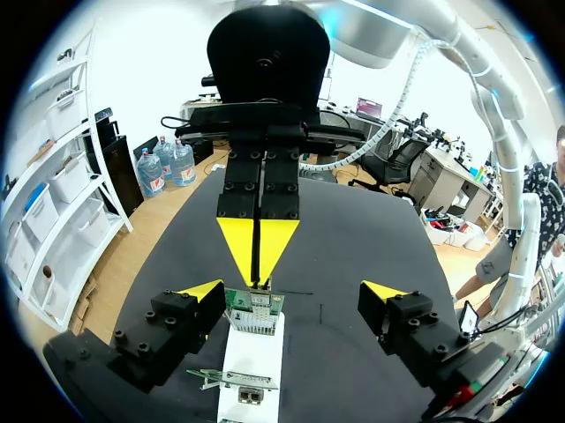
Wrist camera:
Estimate the distance between the camera and the spot at pixel (343, 307). Give it in cm. Leave out the unit.
28.2
Which of these is closer to the viewer: the spot at pixel (387, 268) or the spot at pixel (153, 120)?
spot at pixel (387, 268)
depth from camera for the spot at pixel (244, 244)
Give it in cm. Leave out the unit.
9.3
